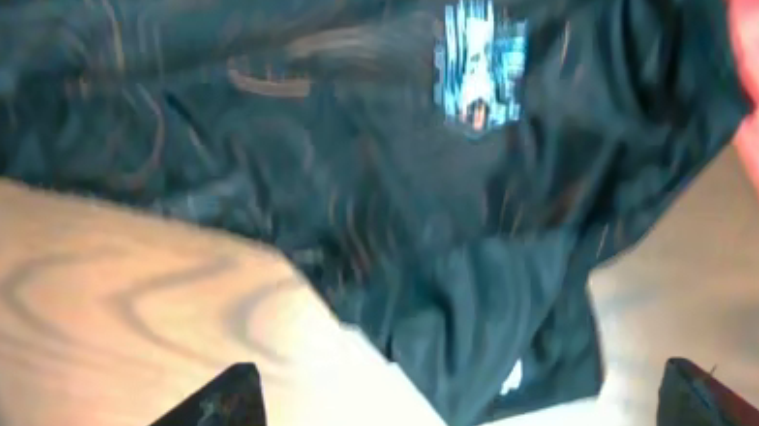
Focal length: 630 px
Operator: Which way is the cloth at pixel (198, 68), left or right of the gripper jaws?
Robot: Left.
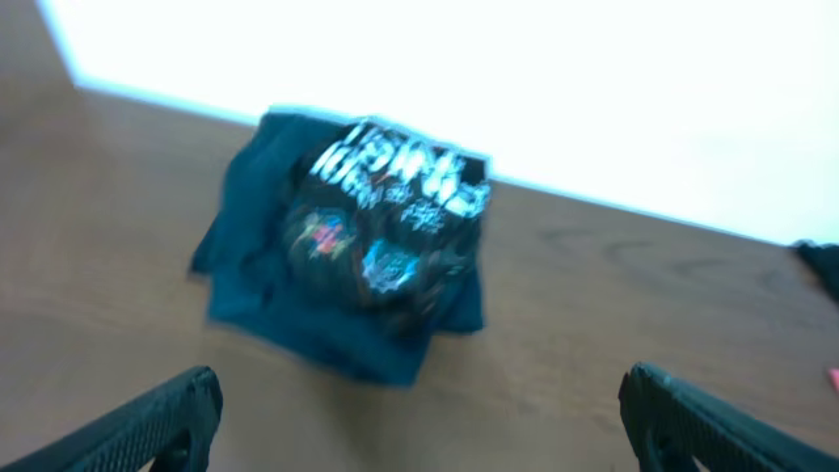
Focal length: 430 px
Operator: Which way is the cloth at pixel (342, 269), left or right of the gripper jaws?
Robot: Left.
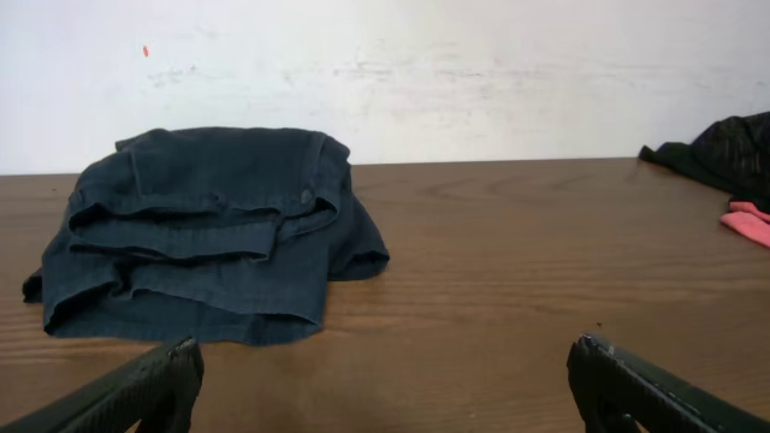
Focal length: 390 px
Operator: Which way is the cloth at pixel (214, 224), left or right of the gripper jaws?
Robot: Left.
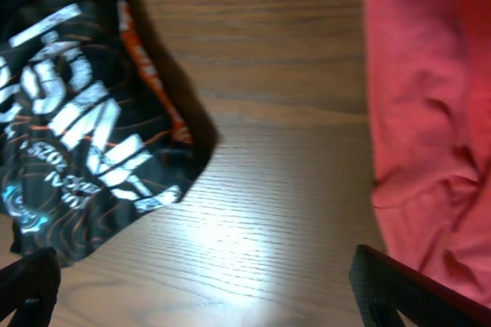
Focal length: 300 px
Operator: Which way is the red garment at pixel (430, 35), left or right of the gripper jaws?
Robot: Right.
